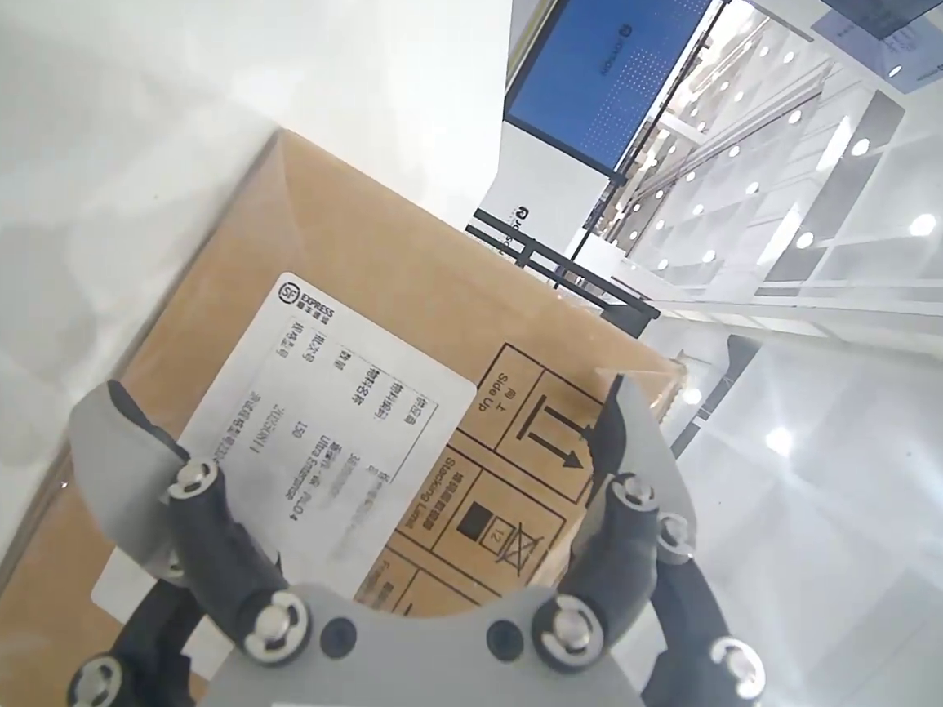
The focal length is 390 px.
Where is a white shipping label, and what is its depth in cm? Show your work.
Location: (316, 431)
Edges: (214, 379), (410, 499)
Size in pixels = sqrt((410 - 214)^2 + (499 - 379)^2) = 230 px
Physical size: about 7.5 cm
Distance from the camera = focal length * physical size / size in pixels = 390 * 7.5 / 230 = 12.7 cm
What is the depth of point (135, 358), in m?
0.125
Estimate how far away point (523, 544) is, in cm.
12.5
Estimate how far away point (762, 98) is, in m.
3.682
